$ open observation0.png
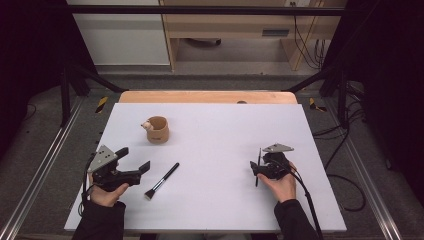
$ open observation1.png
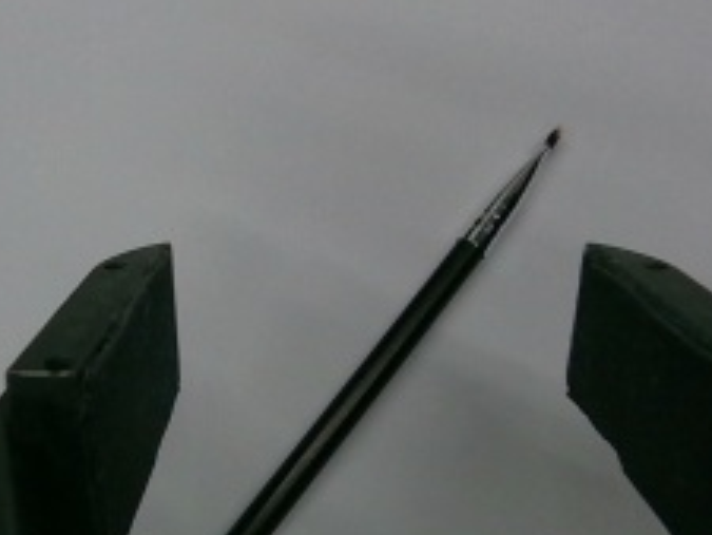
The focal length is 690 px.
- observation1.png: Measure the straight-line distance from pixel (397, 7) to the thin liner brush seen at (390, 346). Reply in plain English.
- Around 90 mm, point to point.
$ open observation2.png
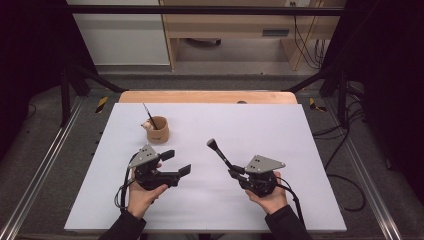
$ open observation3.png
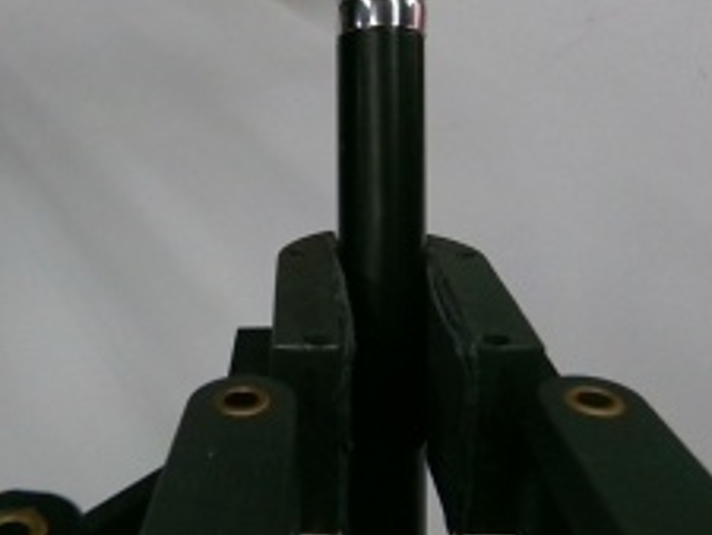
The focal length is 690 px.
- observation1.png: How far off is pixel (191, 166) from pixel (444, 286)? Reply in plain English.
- About 60 mm apart.
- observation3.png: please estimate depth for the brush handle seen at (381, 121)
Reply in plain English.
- It's about 79 mm away.
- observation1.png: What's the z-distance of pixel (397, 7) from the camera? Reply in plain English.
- That's 172 mm.
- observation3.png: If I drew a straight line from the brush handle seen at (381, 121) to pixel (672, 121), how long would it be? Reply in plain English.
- Best guess: 271 mm.
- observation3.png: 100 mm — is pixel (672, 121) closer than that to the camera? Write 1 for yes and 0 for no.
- 0
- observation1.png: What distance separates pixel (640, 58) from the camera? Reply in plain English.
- Pixel (640, 58) sits about 168 mm away.
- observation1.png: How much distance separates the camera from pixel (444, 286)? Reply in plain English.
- The camera is 137 mm from pixel (444, 286).
